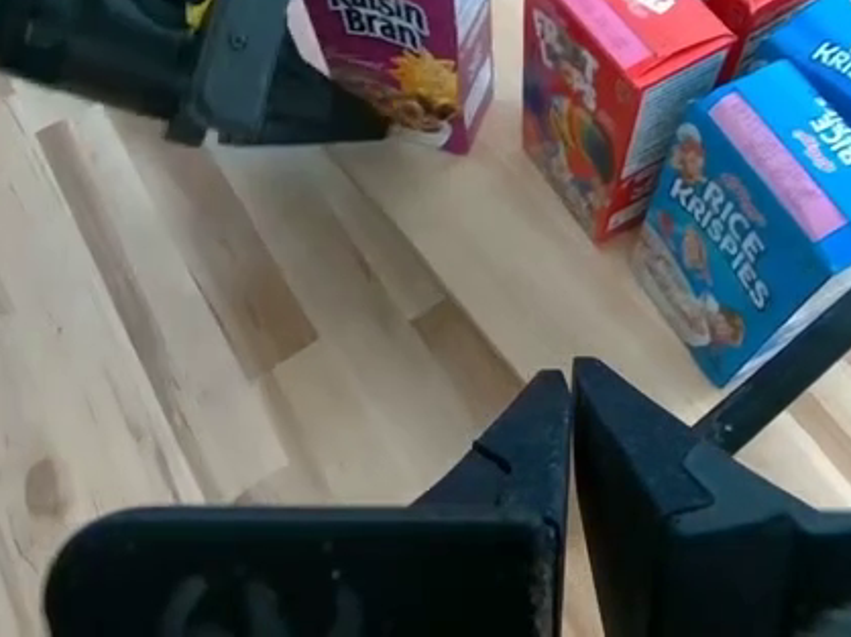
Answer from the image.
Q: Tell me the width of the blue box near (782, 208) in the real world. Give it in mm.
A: 75 mm
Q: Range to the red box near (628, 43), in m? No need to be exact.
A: 0.23 m
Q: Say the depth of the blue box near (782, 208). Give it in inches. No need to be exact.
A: 8 in
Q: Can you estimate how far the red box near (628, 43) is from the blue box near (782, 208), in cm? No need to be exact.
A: 8 cm
